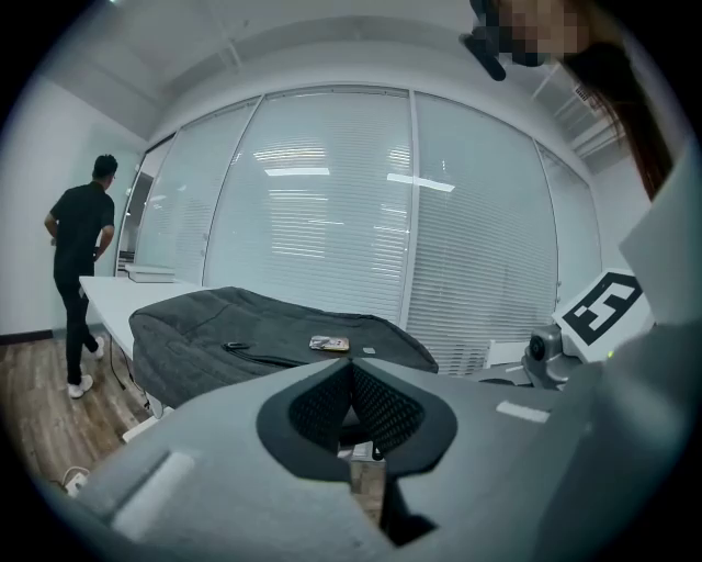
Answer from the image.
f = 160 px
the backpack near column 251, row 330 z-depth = 25 centimetres.
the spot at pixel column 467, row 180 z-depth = 76 centimetres.
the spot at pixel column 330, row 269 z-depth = 78 centimetres.
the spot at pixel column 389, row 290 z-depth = 77 centimetres.
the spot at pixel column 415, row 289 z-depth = 75 centimetres.
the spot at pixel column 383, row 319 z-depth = 41 centimetres.
